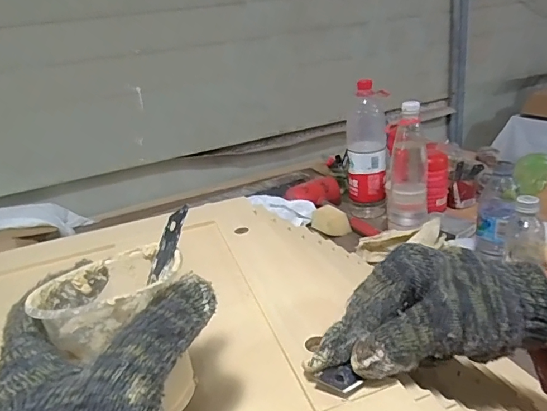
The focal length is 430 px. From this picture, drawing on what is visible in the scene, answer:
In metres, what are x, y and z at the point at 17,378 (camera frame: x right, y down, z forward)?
(-0.100, 0.067, 0.167)

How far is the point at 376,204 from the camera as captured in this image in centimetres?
102.4

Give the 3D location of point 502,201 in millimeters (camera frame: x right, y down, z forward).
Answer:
(395, -6, 739)

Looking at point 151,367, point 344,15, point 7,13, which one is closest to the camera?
point 151,367

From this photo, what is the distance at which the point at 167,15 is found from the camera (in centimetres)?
113.8

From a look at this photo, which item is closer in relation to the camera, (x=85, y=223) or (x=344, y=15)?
(x=85, y=223)

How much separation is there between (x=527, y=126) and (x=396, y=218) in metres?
0.98

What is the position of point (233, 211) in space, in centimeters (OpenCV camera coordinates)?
(-4.5, 0.7, 48.0)

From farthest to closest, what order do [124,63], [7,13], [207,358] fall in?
[124,63], [7,13], [207,358]

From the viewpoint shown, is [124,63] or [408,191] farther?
[124,63]

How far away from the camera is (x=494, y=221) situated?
0.72 meters

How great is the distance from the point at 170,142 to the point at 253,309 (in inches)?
39.66

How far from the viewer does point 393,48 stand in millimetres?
1424

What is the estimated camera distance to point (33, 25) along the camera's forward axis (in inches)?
40.50

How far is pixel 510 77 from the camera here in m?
1.67

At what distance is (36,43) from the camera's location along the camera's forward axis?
1.05 m

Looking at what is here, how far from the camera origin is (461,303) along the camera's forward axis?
9.19 inches

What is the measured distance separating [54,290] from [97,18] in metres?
1.06

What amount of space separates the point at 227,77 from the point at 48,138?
0.52 m

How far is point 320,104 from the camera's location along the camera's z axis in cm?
139.9

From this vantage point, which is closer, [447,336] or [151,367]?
[151,367]

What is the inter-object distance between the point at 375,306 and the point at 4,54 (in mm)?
1144

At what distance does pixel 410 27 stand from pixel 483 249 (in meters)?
0.92
